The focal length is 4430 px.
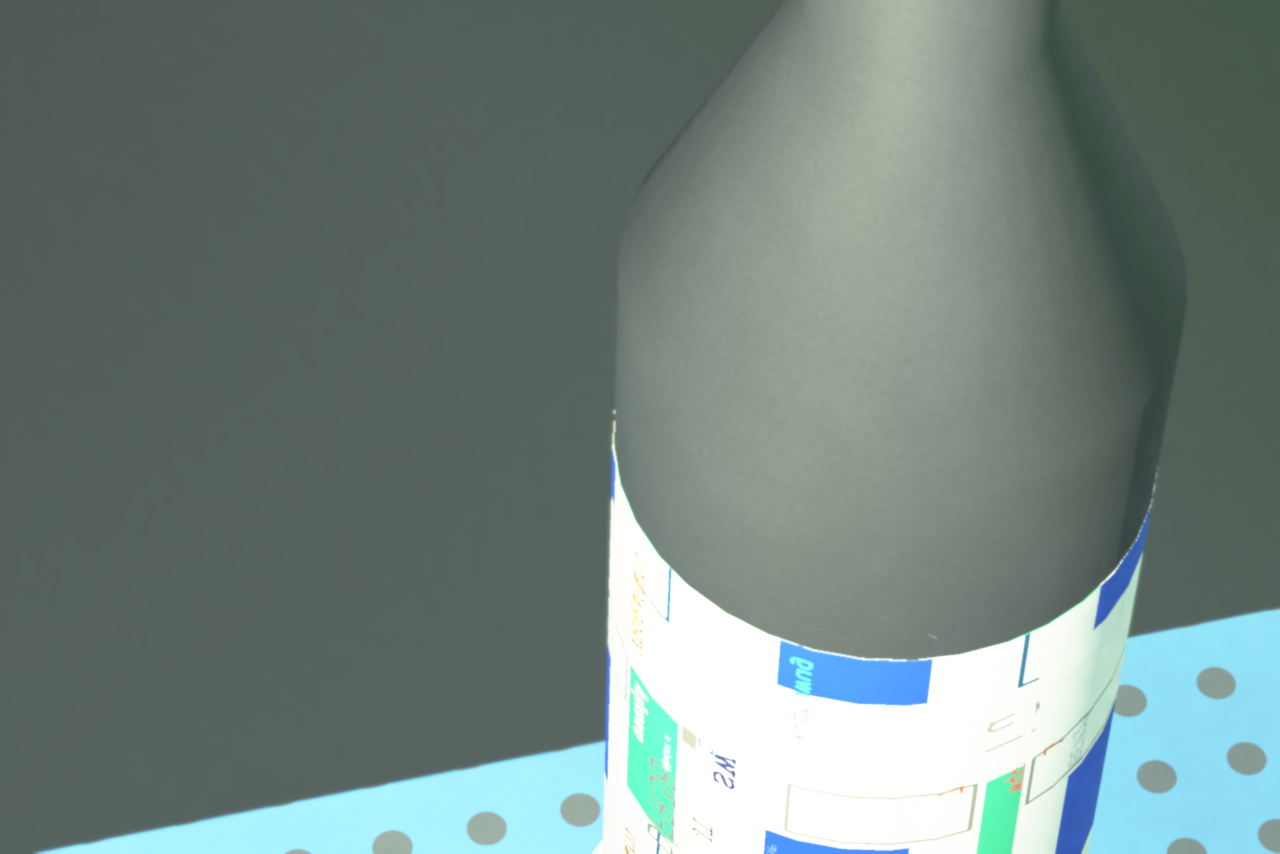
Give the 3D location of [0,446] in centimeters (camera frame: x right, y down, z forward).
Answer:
(-29.1, 0.9, 201.6)

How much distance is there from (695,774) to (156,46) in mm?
1575

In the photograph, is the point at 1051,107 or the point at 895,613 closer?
the point at 1051,107

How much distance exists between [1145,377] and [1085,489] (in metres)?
0.02

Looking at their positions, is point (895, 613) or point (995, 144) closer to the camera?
point (995, 144)

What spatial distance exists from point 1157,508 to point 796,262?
146.8cm

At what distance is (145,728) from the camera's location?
1.92 m

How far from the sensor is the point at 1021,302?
55.8 centimetres

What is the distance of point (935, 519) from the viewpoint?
0.57m

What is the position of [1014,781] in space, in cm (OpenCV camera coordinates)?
(5.3, 5.0, 62.8)

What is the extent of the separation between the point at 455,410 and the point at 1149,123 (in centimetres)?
38.0

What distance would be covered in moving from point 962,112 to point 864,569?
0.227 feet

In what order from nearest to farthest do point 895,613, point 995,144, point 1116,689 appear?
1. point 995,144
2. point 895,613
3. point 1116,689

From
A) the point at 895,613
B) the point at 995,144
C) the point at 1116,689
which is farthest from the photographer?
the point at 1116,689

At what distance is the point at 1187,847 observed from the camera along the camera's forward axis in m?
1.03

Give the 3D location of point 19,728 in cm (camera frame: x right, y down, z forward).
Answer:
(-26.9, 13.1, 192.0)

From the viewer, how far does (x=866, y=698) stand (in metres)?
0.60

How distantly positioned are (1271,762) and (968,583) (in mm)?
475

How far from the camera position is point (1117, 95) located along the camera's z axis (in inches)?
85.27

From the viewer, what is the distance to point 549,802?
3.387 ft

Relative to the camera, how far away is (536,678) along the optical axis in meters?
1.94

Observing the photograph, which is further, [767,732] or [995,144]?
[767,732]

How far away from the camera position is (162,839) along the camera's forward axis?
3.359ft
